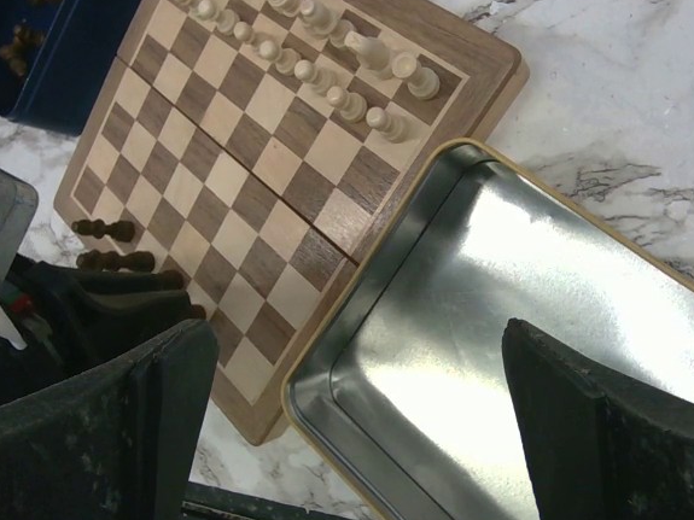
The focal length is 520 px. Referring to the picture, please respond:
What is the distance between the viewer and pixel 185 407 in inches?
5.03

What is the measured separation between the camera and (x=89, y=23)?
16.72 inches

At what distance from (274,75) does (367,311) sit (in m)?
0.16

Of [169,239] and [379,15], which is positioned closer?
[379,15]

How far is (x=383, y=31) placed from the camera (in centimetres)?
30.4

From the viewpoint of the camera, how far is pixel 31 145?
1.733ft

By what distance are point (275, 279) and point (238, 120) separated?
11.2 centimetres

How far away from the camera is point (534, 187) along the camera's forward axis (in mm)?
278

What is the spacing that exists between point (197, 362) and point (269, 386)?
21.1cm

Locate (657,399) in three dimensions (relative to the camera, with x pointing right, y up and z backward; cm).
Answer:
(5.2, -2.3, -8.4)

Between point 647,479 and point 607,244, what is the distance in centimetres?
21.7

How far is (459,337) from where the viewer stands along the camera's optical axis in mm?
299

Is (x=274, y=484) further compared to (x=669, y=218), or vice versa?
(x=274, y=484)

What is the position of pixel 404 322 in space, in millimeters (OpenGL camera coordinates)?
(35, -38, -316)

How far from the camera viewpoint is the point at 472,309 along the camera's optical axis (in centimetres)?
29.5

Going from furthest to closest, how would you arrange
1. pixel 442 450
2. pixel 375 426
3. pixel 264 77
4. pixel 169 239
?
pixel 169 239 → pixel 264 77 → pixel 375 426 → pixel 442 450

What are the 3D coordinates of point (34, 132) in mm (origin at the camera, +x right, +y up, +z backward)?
(-305, 125, -526)

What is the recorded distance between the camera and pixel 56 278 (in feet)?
0.75

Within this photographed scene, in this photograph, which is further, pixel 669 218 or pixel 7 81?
pixel 7 81

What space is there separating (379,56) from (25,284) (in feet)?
0.66

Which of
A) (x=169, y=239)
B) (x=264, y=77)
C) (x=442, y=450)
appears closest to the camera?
(x=442, y=450)

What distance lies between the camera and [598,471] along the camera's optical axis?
0.08m

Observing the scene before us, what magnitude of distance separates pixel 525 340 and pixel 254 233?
0.25 meters
